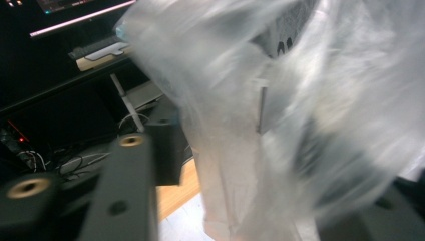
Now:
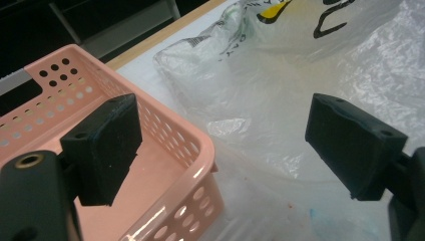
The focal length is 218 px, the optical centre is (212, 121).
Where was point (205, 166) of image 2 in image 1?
out of view
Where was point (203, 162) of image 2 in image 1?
out of view
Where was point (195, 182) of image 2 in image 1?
out of view
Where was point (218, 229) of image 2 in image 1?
out of view
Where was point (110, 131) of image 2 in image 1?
on the gripper
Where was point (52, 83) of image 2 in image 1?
out of view
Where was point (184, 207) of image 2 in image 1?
out of view
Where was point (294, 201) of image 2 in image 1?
out of view
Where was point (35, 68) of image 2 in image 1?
out of view
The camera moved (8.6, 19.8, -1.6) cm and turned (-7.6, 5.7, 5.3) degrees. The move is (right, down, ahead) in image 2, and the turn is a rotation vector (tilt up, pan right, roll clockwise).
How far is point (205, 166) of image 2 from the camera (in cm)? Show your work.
Same point in image 1: out of view, so can't triangulate
Depth by eye: about 11.2 cm
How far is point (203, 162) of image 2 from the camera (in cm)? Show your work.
Same point in image 1: out of view, so can't triangulate
Depth by eye: about 11.3 cm
